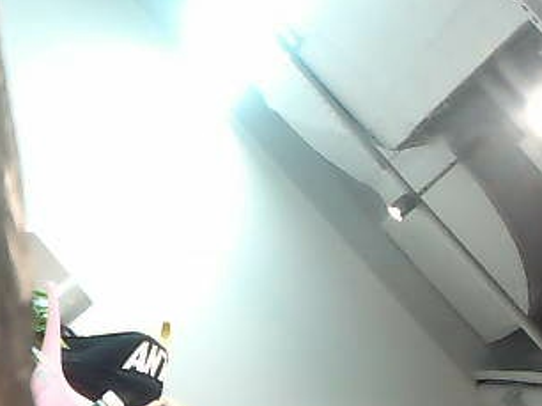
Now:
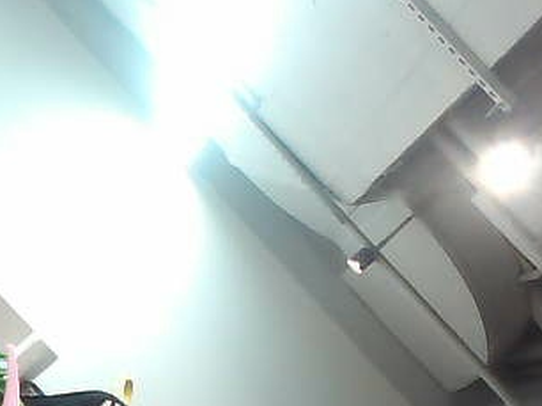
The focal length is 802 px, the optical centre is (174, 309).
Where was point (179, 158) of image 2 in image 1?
[217, 102]
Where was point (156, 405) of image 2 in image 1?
[192, 351]
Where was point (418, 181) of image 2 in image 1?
[463, 125]
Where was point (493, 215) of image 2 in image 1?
[539, 160]
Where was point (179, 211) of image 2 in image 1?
[216, 157]
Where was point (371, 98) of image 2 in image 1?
[417, 37]
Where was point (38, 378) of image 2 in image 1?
[74, 322]
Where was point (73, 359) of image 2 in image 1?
[108, 304]
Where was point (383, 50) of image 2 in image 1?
out of view
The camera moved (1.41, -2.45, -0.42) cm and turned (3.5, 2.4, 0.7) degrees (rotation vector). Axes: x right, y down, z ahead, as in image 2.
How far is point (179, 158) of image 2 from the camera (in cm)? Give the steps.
In image 1: (217, 102)
Lens distortion: small
Corrected for the turn = (217, 102) rotated by (-3.5, -2.4, -0.7) degrees = (181, 153)
Disparity in y = 153 - 158 = -5 px, too small to triangulate
Depth by eye ≈ 541.5 cm
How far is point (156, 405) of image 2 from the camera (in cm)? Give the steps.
In image 1: (192, 351)
Lens distortion: small
Corrected for the turn = (192, 351) rotated by (-3.5, -2.4, -0.7) degrees = (159, 400)
Disparity in y = 400 - 405 = -5 px, too small to triangulate
Depth by eye ≈ 503.8 cm
